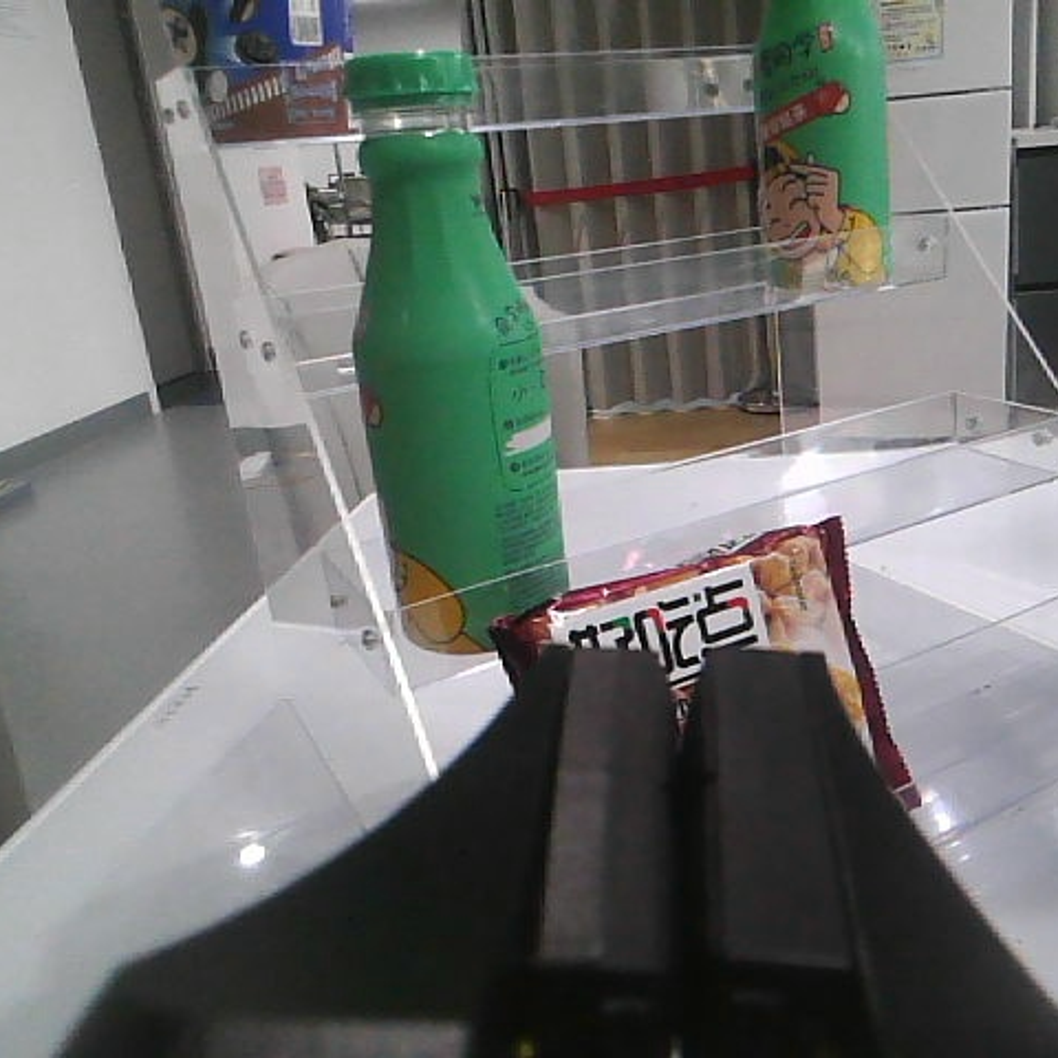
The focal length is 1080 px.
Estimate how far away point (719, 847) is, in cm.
7.8
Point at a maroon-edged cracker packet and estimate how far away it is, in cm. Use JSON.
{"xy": [739, 620], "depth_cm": 38.8}
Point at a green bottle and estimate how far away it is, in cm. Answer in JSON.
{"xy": [446, 375], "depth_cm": 36.1}
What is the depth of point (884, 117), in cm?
53.0
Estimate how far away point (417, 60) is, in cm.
34.1
